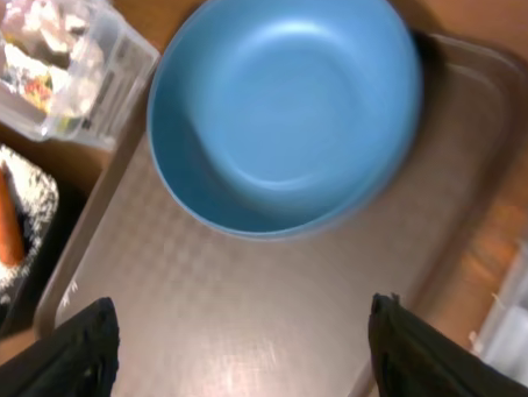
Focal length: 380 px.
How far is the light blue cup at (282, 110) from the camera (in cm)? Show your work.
Actual size ≈ 20.4 cm
Edge pixels: (148, 110), (418, 110)
Apparent size = 418 - 148 = 270 px
Depth = focal length · actual size / apparent size = 380 · 20.4 / 270 = 28.7 cm
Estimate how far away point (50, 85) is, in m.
0.419
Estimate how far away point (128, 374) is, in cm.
34.1
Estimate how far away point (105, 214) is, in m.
0.380
